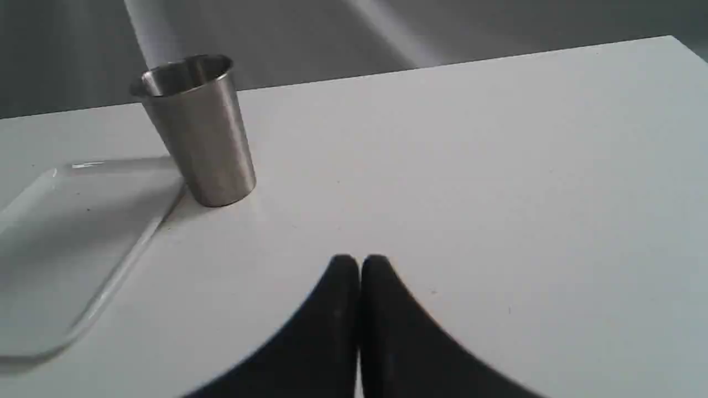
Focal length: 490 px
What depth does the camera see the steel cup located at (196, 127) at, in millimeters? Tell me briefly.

The steel cup located at (196, 127) lies at roughly 412 millimeters from the camera.

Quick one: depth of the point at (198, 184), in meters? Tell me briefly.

The range from the camera to the point at (198, 184) is 0.452 meters.

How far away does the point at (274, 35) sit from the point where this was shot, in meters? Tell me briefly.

The range from the camera to the point at (274, 35) is 1.188 meters.

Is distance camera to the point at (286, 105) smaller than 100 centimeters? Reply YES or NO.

YES.

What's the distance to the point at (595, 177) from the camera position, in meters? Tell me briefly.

Looking through the camera, the point at (595, 177) is about 0.427 meters away.

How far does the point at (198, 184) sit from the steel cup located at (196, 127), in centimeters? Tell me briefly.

From the steel cup located at (196, 127) to the point at (198, 184) it is 6.3 centimeters.

